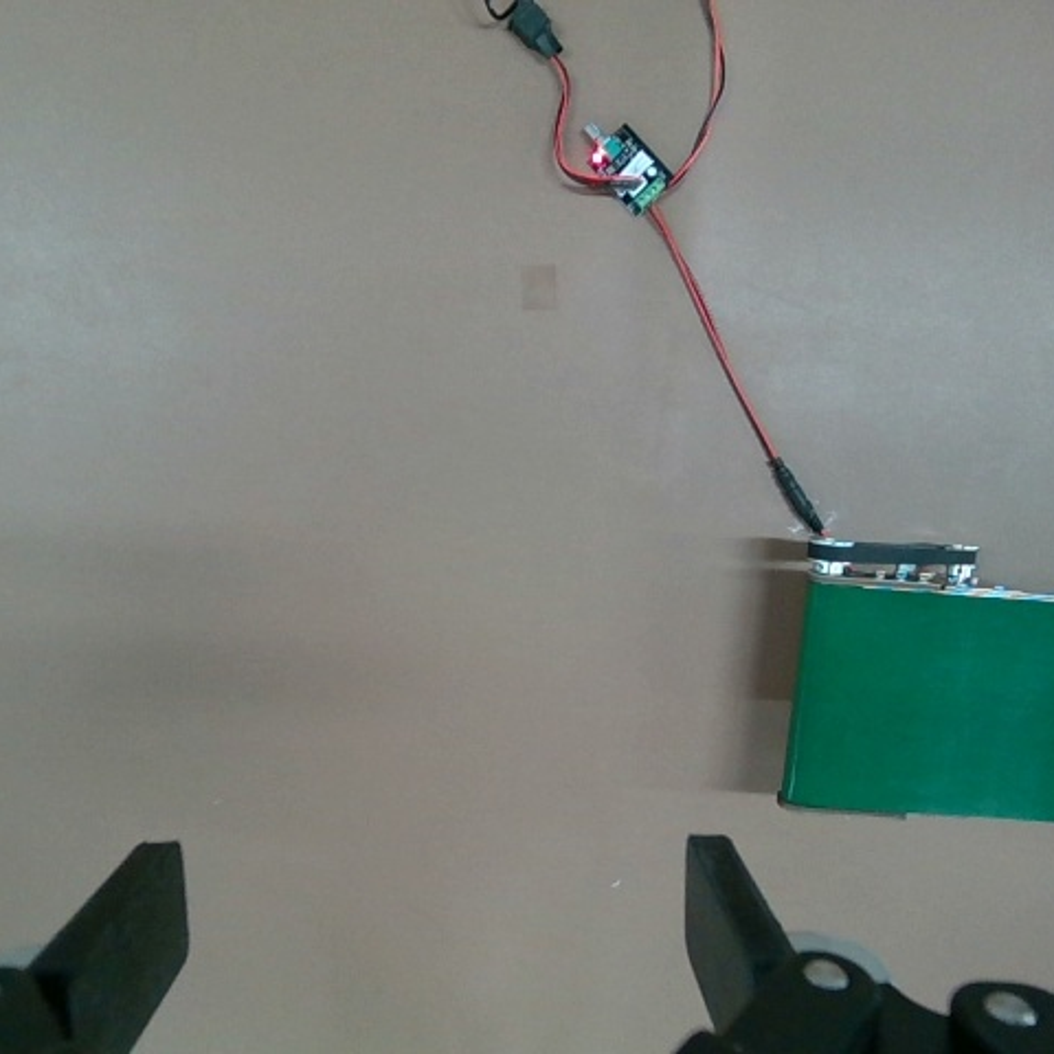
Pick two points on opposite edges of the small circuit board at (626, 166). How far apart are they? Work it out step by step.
Actual span ≈ 6.5 cm
Edge pixels: (590, 126), (657, 199)
Apparent span = sqrt((657 - 590)^2 + (199 - 126)^2) = 99 px
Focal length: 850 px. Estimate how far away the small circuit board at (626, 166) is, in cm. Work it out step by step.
Depth = focal length * actual span / apparent span = 850 * 6.5 / 99 = 55.8 cm
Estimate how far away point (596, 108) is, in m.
0.557
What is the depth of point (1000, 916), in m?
0.639
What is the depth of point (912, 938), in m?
0.642
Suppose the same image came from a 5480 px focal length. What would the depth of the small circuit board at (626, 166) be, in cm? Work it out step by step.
Depth = focal length * actual span / apparent span = 5480 * 6.5 / 99 = 359.8 cm
